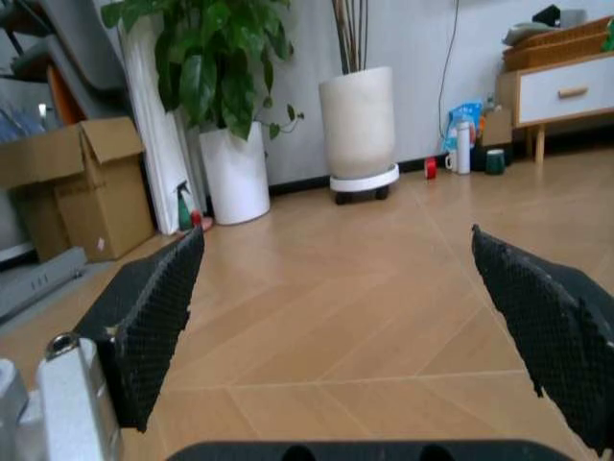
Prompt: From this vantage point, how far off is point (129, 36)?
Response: 5.5 ft

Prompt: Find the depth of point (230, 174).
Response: 5.8 ft

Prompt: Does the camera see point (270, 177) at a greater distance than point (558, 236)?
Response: Yes

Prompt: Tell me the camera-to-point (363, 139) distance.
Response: 5.2 ft

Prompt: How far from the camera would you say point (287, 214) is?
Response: 5.9 ft

